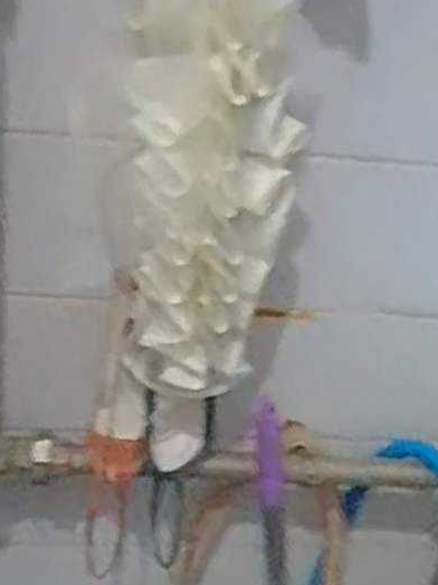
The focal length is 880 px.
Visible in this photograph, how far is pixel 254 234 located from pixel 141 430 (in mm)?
212

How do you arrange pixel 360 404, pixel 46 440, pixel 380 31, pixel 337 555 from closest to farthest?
pixel 380 31
pixel 46 440
pixel 360 404
pixel 337 555

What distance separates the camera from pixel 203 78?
0.608 meters

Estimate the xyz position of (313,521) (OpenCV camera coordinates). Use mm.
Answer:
(99, 239, 932)

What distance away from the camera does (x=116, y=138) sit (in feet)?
2.185

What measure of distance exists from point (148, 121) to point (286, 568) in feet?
1.863

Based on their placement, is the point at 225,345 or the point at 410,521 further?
the point at 410,521

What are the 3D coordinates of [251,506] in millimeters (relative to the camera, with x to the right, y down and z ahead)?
(33, 210, 879)

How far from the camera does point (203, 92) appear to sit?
2.007ft

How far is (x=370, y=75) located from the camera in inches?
26.78

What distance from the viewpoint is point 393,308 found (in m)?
0.810

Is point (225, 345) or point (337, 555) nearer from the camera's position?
point (225, 345)

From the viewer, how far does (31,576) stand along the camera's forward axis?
93.7 cm

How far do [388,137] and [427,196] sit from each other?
6.9 centimetres

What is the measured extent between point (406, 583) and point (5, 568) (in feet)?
1.383

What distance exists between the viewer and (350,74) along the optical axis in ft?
2.215

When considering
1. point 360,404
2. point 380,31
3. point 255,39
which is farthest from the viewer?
point 360,404

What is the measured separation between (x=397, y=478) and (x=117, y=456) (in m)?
0.256

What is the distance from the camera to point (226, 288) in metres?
0.673

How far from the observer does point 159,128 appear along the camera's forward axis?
59.5cm

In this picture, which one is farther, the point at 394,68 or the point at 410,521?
the point at 410,521

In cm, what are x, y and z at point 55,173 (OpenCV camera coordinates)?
(-12.7, -9.2, 68.0)

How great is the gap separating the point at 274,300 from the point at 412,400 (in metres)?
0.185
